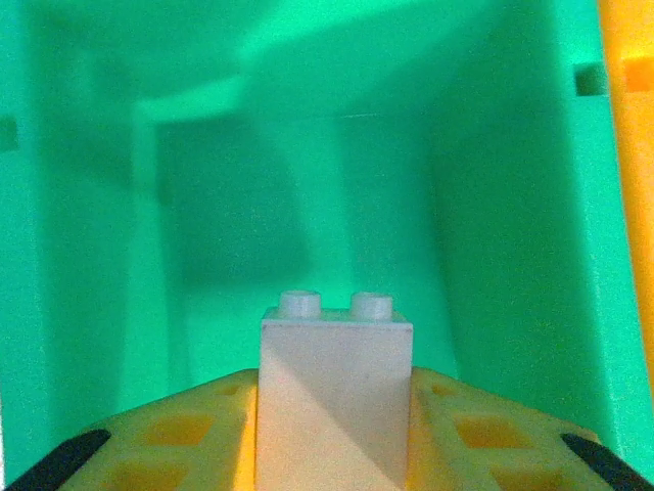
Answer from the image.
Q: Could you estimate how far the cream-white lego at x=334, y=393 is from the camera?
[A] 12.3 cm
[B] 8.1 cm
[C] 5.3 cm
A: B
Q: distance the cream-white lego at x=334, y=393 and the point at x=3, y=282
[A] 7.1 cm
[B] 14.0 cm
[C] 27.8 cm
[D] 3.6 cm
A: A
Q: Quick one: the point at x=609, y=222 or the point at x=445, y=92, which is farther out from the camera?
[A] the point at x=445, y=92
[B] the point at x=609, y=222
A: A
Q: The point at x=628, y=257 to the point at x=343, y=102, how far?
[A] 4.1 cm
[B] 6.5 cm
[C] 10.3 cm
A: C
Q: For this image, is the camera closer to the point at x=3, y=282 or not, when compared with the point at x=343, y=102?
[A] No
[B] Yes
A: B
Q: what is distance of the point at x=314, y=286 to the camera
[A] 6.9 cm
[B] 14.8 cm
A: B
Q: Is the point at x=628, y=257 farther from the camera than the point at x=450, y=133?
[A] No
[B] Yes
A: A
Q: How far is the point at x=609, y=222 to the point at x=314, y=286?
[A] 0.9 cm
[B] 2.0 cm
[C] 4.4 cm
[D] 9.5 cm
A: D
